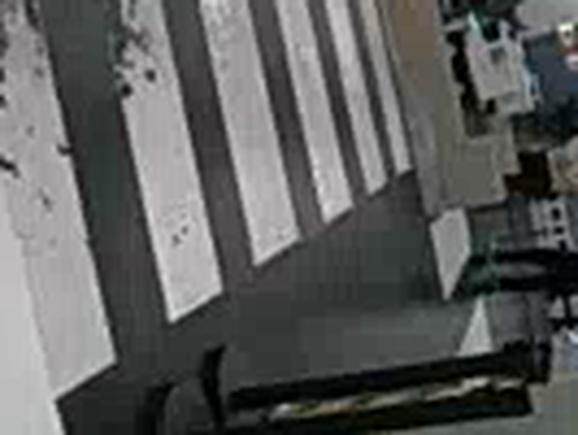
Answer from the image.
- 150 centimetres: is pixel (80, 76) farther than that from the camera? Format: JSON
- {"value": true}
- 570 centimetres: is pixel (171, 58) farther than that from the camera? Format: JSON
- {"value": false}
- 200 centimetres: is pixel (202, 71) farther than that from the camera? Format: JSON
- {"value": true}
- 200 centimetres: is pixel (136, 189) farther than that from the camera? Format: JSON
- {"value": true}
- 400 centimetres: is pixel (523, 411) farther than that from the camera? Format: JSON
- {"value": false}
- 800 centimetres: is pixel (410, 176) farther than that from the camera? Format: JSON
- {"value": false}
